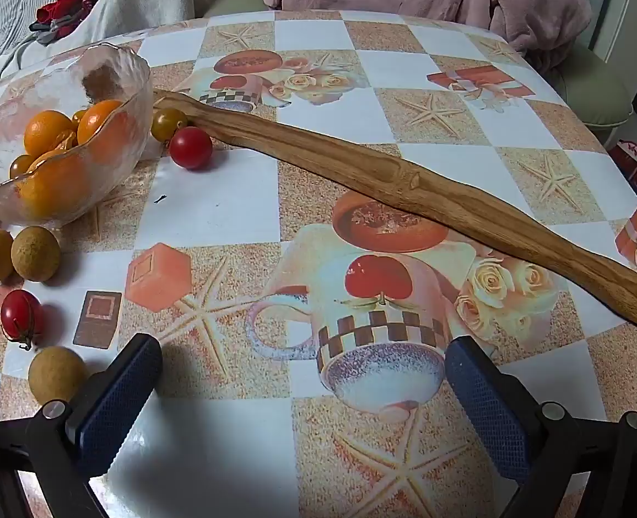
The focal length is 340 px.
> Give an estimate of the distance between the longan @ (57, 373) and the yellowish tomato @ (168, 122). I need it in meters. A rough figure will do.
Approx. 0.14 m
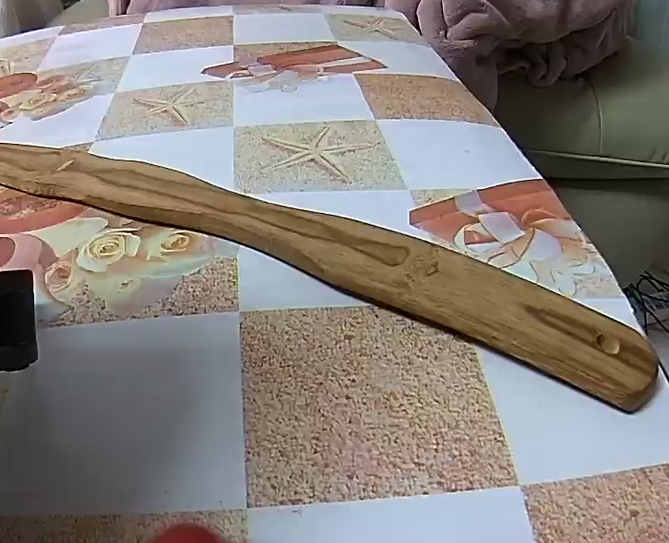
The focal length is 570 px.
> Give an estimate of the distance between the spot at pixel (226, 312) and the spot at pixel (85, 194). I need it in meters. A rough figure will do.
Approx. 0.08 m
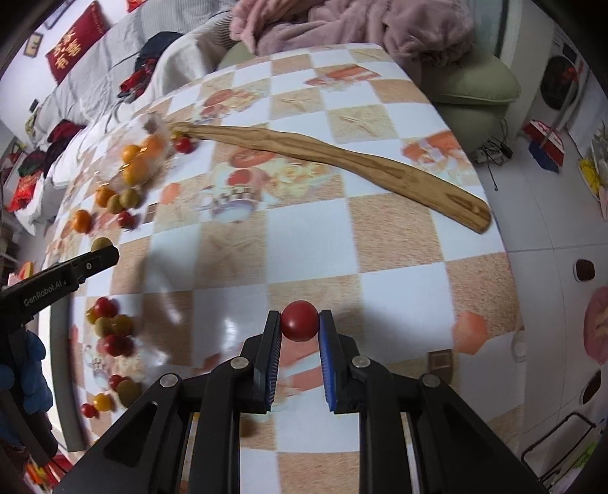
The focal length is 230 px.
> Give an estimate of the distance between the spot at pixel (208, 248) and the red cherry tomato @ (300, 319). I need it in meters. A rough figure will do.
Approx. 0.12 m
